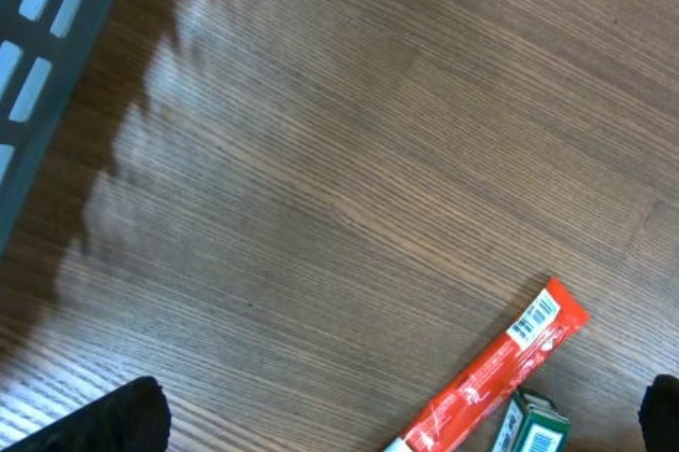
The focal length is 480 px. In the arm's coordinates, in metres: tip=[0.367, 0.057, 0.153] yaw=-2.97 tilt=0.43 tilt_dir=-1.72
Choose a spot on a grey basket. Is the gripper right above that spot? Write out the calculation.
Grey basket: pixel (9, 115)
Where the gripper would land: (361, 280)
Gap right in the image ≈ -0.135 m
Gap up in the image ≈ 0.072 m
Image right, in the arm's axes = (cos(yaw), sin(yaw)) = (cos(-2.97), sin(-2.97)) = (-0.985, -0.171)
Image up, in the arm's axes = (-sin(yaw), cos(yaw)) = (0.171, -0.985)
Move = gap right * image right + gap up * image up = -0.135 * (-0.985, -0.171) + 0.072 * (0.171, -0.985) = (0.145, -0.048) m
New position = tip + move = (0.367, 0.057) + (0.145, -0.048) = (0.512, 0.009) m
Length of the move = sqrt(0.145^2 + (-0.048)^2) = 0.153 m
Lined up (within 0.02 m)? 0.153 >= 0.02, so no
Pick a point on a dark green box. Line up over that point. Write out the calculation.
Dark green box: pixel (526, 446)
Where the gripper would land: (361, 280)
Gap right in the image ≈ 0.082 m
Gap up in the image ≈ -0.083 m
Image right, in the arm's axes = (cos(yaw), sin(yaw)) = (cos(-2.97), sin(-2.97)) = (-0.985, -0.171)
Image up, in the arm's axes = (-sin(yaw), cos(yaw)) = (0.171, -0.985)
Move = gap right * image right + gap up * image up = 0.082 * (-0.985, -0.171) + (-0.083) * (0.171, -0.985) = (-0.095, 0.068) m
New position = tip + move = (0.367, 0.057) + (-0.095, 0.068) = (0.272, 0.125) m
Length of the move = sqrt((-0.095)^2 + 0.068^2) = 0.117 m
Lined up already (within 0.02 m)? 0.117 >= 0.02, so no
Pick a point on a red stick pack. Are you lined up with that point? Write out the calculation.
Red stick pack: pixel (488, 387)
Where the gripper would land: (361, 280)
Gap right in the image ≈ 0.070 m
Gap up in the image ≈ -0.061 m
Image right, in the arm's axes = (cos(yaw), sin(yaw)) = (cos(-2.97), sin(-2.97)) = (-0.985, -0.171)
Image up, in the arm's axes = (-sin(yaw), cos(yaw)) = (0.171, -0.985)
Move = gap right * image right + gap up * image up = 0.070 * (-0.985, -0.171) + (-0.061) * (0.171, -0.985) = (-0.079, 0.048) m
New position = tip + move = (0.367, 0.057) + (-0.079, 0.048) = (0.288, 0.105) m
Length of the move = sqrt((-0.079)^2 + 0.048^2) = 0.092 m
Lined up (within 0.02 m)? 0.092 >= 0.02, so no
